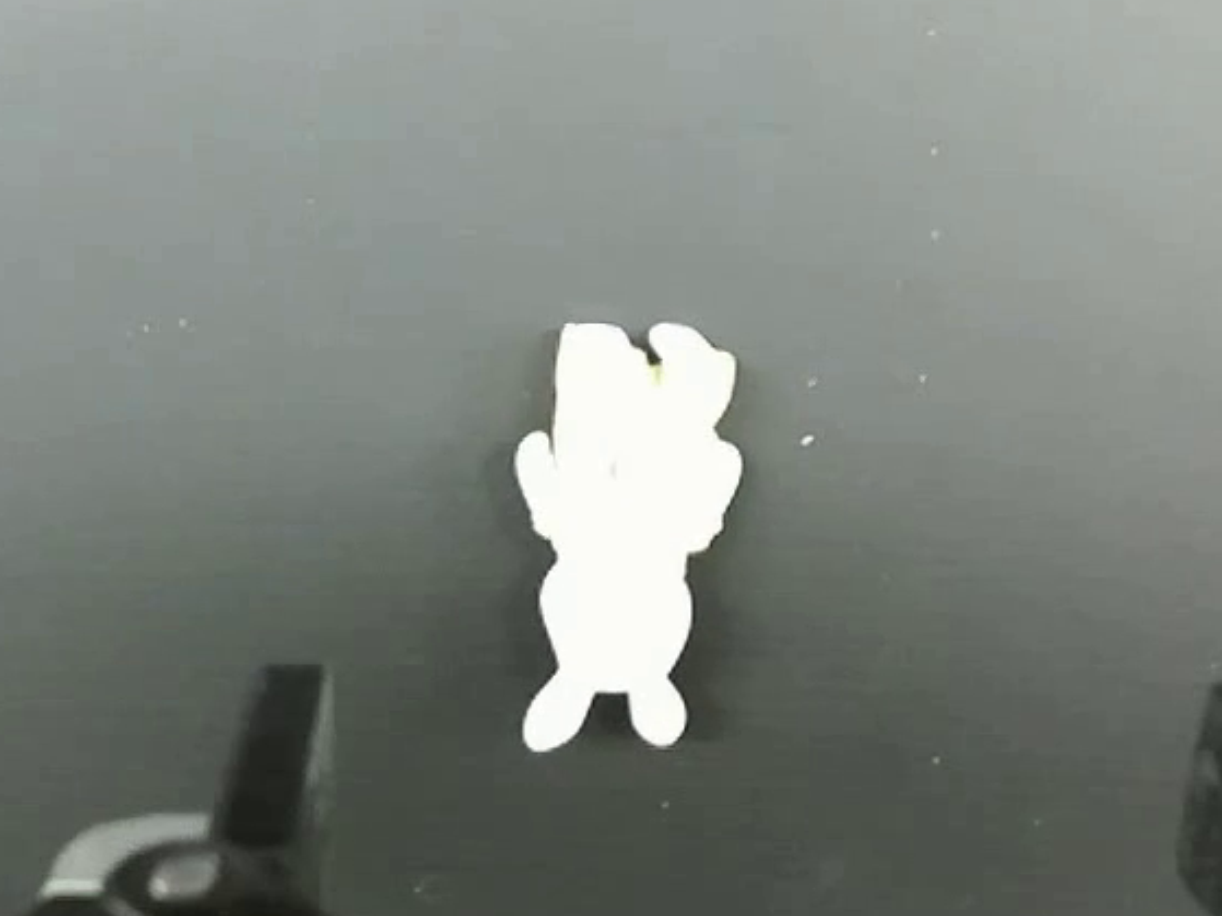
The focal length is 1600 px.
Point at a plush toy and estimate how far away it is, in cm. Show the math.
Location: (617, 519)
Opposite edges: (624, 329), (638, 737)
Size in pixels = √((638 − 624)² + (737 − 329)²) = 408 px
Physical size ≈ 9.8 cm
Distance from the camera = focal length × physical size ÷ size in pixels = 1600 × 9.8 ÷ 408 = 38.4 cm
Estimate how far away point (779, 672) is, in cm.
38.1
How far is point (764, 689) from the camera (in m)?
0.383
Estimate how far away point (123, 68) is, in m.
0.352
